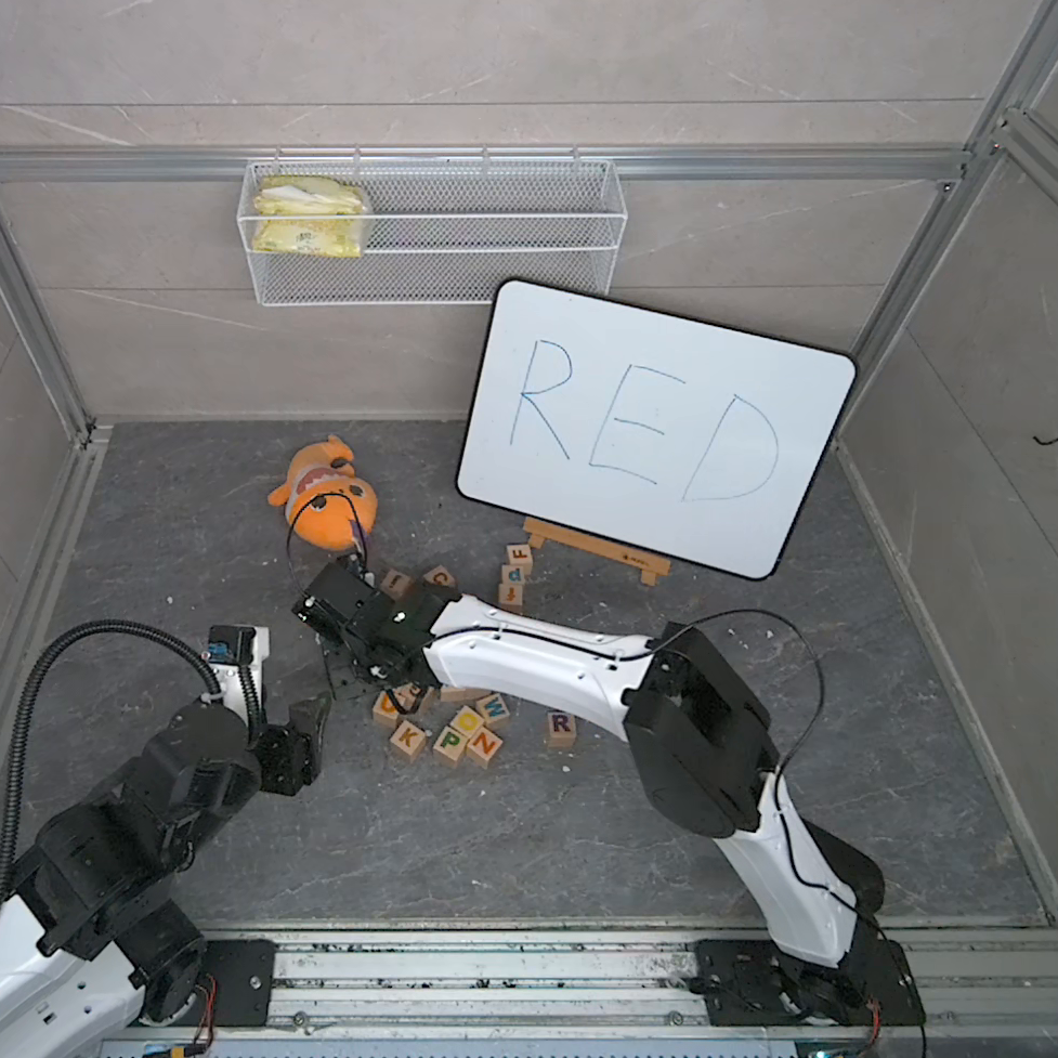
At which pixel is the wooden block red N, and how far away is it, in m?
(484, 745), 0.875 m
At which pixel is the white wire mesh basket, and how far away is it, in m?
(356, 227), 0.894 m
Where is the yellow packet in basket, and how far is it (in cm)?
(318, 218), 89.4 cm
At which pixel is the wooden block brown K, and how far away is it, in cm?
(408, 736), 88.1 cm
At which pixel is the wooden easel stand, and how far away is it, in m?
(651, 566), 1.010 m
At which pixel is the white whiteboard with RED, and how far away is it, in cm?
(591, 416), 97.3 cm
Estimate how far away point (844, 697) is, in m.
0.943
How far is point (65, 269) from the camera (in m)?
1.073
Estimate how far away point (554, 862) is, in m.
0.824
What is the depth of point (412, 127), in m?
0.918
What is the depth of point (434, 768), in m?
0.880
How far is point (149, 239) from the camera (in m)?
1.033
